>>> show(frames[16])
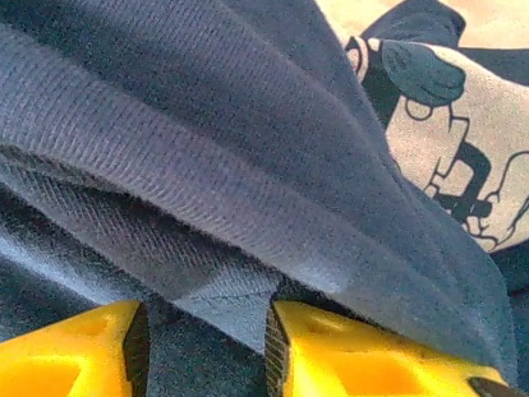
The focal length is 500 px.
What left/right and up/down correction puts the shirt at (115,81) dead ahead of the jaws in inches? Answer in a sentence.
The horizontal and vertical correction to target the shirt at (115,81) is 0.5 inches left and 1.9 inches up.
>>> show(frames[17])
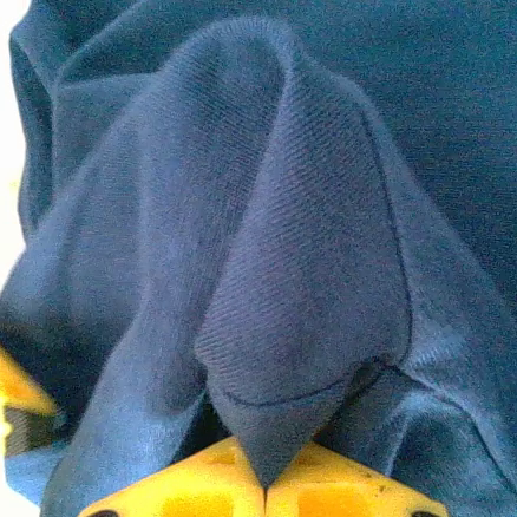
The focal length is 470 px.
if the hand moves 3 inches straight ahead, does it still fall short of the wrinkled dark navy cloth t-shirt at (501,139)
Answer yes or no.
no
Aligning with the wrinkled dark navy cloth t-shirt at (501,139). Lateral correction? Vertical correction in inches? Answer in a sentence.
Pointing the fingers straight at the wrinkled dark navy cloth t-shirt at (501,139) calls for a shift of 2.1 inches right and 2.2 inches up.
